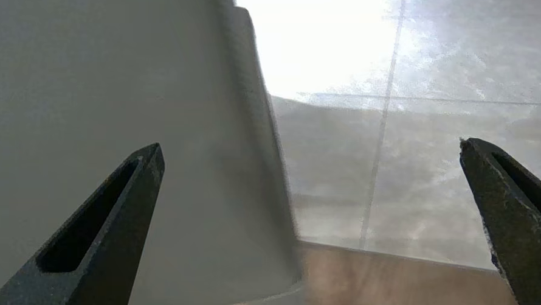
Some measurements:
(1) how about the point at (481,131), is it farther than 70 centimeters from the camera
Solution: yes
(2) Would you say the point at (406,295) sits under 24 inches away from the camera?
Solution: no
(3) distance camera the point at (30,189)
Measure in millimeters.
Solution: Along the camera's viewing axis, the point at (30,189) is 168 millimeters out.
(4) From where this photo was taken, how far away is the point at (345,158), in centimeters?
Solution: From the lens, the point at (345,158) is about 109.8 centimeters away.
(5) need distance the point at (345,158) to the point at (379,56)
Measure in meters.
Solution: The real-world distance between the point at (345,158) and the point at (379,56) is approximately 0.558 meters.
